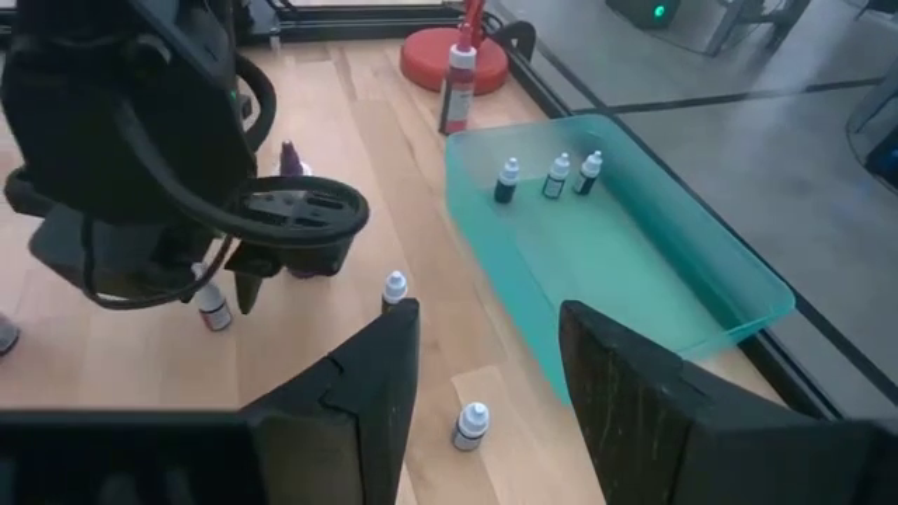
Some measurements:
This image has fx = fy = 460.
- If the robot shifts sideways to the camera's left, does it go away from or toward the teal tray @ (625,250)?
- away from
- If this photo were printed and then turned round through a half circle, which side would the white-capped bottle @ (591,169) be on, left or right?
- left
